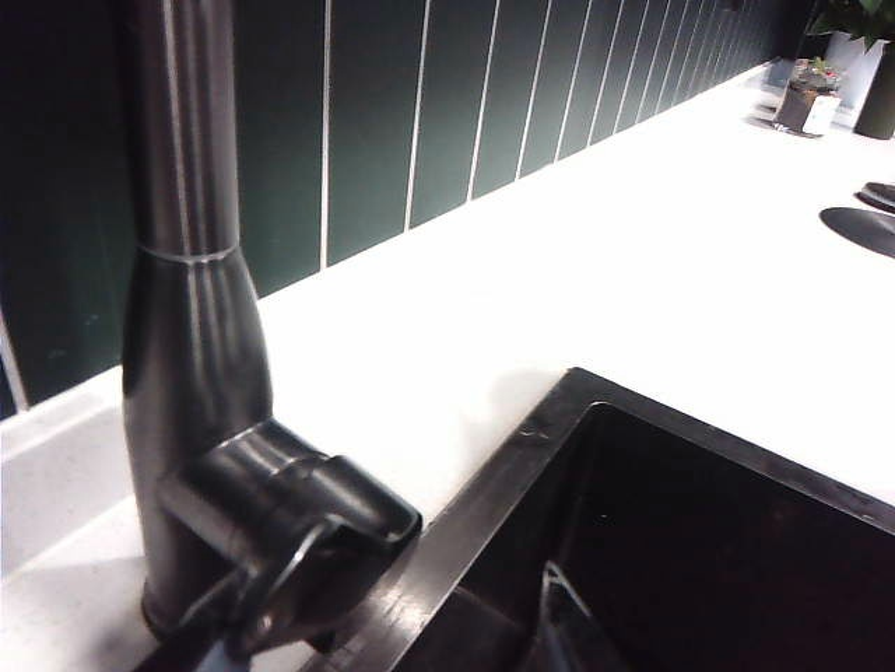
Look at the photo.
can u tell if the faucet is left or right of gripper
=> Left.
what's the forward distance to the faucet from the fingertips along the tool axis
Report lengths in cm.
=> 5.2 cm.
